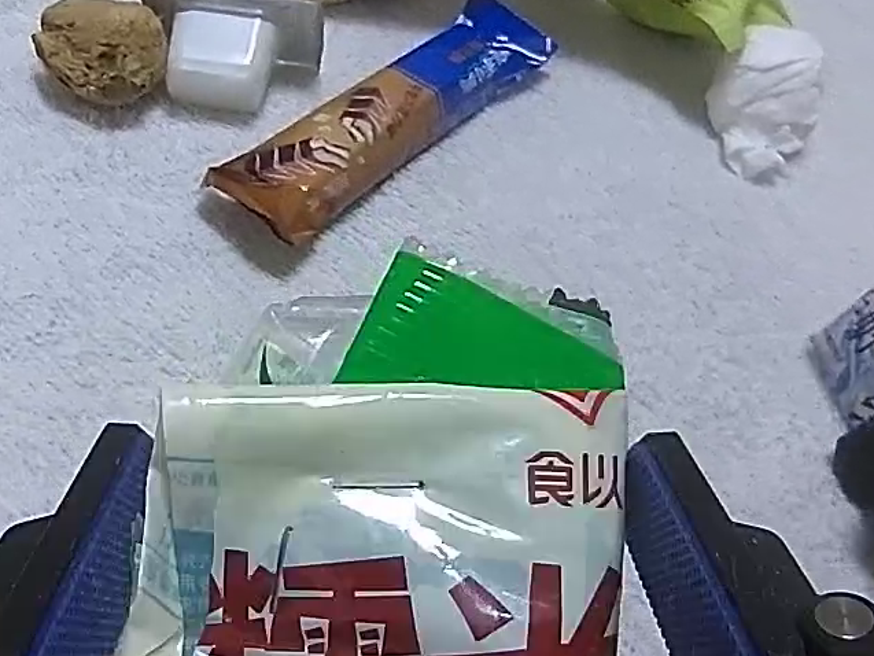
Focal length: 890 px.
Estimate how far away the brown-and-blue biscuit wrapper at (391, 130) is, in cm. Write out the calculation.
Physical size ≈ 2.6 cm
Edges: (359, 82), (412, 162)
Apparent size = √((412 − 359)² + (162 − 82)²) = 96 px
Depth = focal length × physical size ÷ apparent size = 890 × 2.6 ÷ 96 = 24.1 cm
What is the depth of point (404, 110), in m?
0.231
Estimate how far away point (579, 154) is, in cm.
25.8
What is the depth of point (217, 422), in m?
0.111
